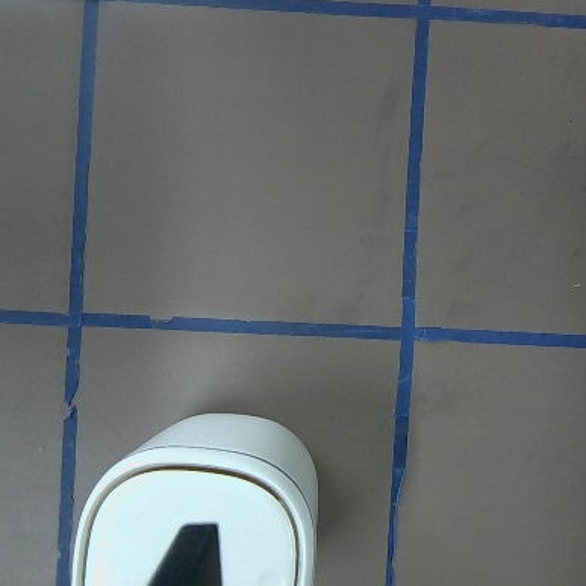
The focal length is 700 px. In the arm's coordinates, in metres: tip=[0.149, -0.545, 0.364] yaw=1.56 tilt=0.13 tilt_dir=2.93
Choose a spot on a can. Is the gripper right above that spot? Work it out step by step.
Can: pixel (255, 524)
Spot straight below the gripper: (383, 375)
Error right in the picture ≈ -0.076 m
Error up in the picture ≈ -0.067 m
Picture right, in the arm's axes = (cos(yaw), sin(yaw)) = (cos(1.56), sin(1.56)) = (0.011, 1.000)
Picture up, in the arm's axes = (-sin(yaw), cos(yaw)) = (-1.000, 0.011)
Move = error right × picture right + error up × picture up = -0.076 × (0.011, 1.000) + (-0.067) × (-1.000, 0.011) = (0.066, -0.077) m
New position = tip + move = (0.149, -0.545) + (0.066, -0.077) = (0.215, -0.622) m
Distance to move = √(0.066² + (-0.077)²) = 0.101 m
Lined up (within 0.02 m)? 0.101 ≥ 0.02, so no
